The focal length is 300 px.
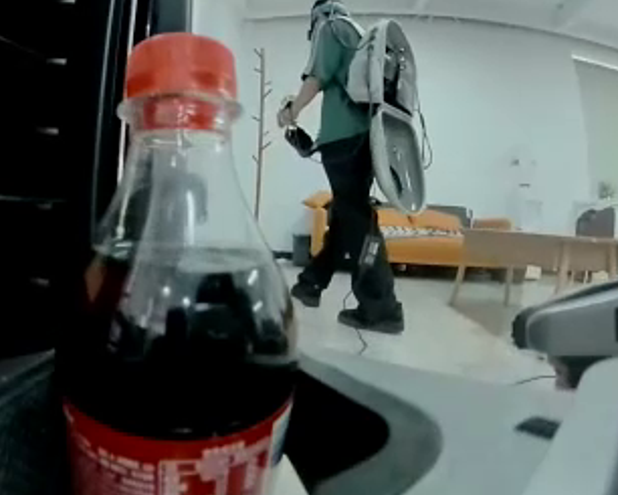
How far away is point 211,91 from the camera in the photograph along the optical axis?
0.090 m

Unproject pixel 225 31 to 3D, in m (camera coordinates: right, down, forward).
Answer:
(-0.604, -1.956, 2.305)

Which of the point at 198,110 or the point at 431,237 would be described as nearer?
the point at 198,110

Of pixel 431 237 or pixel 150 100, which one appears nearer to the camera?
pixel 150 100

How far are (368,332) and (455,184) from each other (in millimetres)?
2520

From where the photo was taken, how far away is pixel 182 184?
0.087 metres

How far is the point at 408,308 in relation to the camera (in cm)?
182.5

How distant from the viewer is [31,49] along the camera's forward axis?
0.555 ft

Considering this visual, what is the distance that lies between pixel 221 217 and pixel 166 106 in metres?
0.041

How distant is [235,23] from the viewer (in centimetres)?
261.5

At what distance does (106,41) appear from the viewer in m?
0.178

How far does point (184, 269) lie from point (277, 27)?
3.837 metres

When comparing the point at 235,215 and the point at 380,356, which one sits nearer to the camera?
the point at 235,215

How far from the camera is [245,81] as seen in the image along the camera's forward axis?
118.49 inches

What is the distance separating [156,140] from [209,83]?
2.7 centimetres

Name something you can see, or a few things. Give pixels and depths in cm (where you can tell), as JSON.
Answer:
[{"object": "person", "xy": [352, 176], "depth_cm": 140.3}, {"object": "label", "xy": [170, 493]}]

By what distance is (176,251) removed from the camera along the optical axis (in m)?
0.082

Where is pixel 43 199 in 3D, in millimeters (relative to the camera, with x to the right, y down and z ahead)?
(-219, -37, 187)
